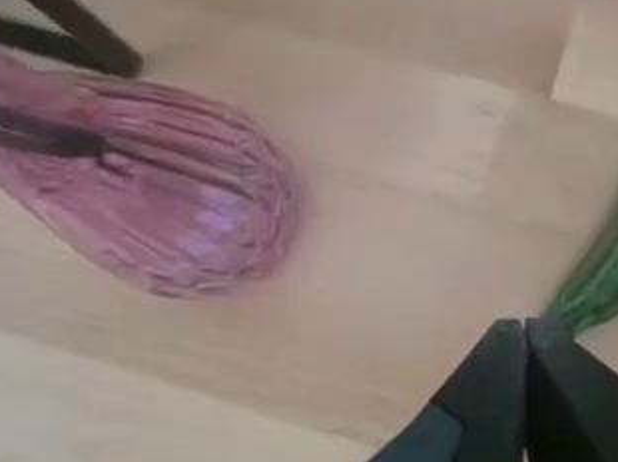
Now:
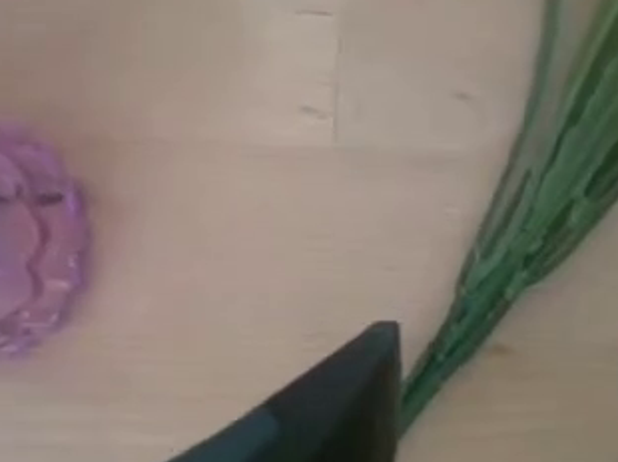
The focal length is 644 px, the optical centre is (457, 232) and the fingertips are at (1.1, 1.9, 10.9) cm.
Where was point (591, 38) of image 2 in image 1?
out of view
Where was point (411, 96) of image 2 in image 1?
[537, 183]
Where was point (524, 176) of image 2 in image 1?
[604, 252]
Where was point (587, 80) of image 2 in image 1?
out of view
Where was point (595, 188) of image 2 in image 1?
out of view
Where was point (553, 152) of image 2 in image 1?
out of view
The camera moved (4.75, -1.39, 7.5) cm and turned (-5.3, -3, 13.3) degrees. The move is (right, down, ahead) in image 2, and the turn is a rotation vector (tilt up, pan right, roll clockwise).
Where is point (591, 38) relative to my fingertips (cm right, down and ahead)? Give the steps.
Match in image 1: out of view, so can't triangulate
Depth by eye ~ 15.5 cm
Right of the camera = (x - centre x) * depth / focal length = (591 - 457) * 15.5 / 644 = 3.2 cm
Down from the camera = (y - centre y) * depth / focal length = (38 - 232) * 15.5 / 644 = -4.7 cm
Offset = (right, down, depth) - fingertips = (3.2, -4.7, 15.5) - (1.1, 1.9, 10.9) = (2.1, -6.6, 4.6) cm
If I closed now, would that point be between the fingertips? no
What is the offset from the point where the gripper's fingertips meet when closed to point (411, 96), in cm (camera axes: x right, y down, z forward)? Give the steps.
Match in image 1: (537, 183)
Lens distortion: small
Corrected for the turn = (537, 183) rotated by (5.3, 3, -13.3) degrees = (552, 101)
Shift in x = 552 - 411 = 141 px
Pixels from centre = 552 - 457 = 95 px
Depth = (focal length * move right - pixels from centre * move ahead) / shift = (644 * 4.75 - 95 * 7.5) / 141 = (3059 - 712.5) / 141 = 2346.5 / 141 = 16.6 cm
Right of the camera = (x - centre x) * depth / focal length = (411 - 457) * 16.6 / 644 = -1.2 cm
Down from the camera = (y - centre y) * depth / focal length = (96 - 232) * 16.6 / 644 = -3.5 cm
Offset = (right, down, depth) - fingertips = (-1.2, -3.5, 16.6) - (1.1, 1.9, 10.9) = (-2.3, -5.4, 5.7) cm
If I closed now, would that point be between the fingertips? no
